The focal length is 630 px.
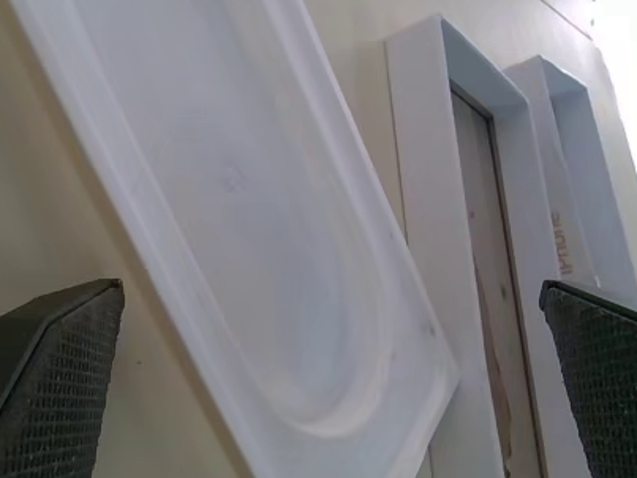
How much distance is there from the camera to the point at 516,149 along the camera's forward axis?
0.318m

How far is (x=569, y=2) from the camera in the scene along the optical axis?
0.599 m

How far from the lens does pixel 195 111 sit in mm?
145

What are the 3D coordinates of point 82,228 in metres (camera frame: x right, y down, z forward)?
(-0.043, -0.002, 0.111)

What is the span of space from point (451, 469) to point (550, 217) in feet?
0.501

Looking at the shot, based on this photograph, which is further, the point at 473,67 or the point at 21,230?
the point at 473,67

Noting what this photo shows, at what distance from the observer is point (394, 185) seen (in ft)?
0.750

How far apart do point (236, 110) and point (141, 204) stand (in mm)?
55

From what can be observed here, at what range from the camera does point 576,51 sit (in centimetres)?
57.2

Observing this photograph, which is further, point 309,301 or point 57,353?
point 309,301

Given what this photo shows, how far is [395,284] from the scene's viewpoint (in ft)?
0.624

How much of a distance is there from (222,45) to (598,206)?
0.299m

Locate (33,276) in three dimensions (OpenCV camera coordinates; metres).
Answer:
(-0.048, 0.006, 0.102)

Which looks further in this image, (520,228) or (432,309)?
(520,228)

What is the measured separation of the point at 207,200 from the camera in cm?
13.9

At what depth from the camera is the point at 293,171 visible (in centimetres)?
17.1

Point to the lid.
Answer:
[569,173]
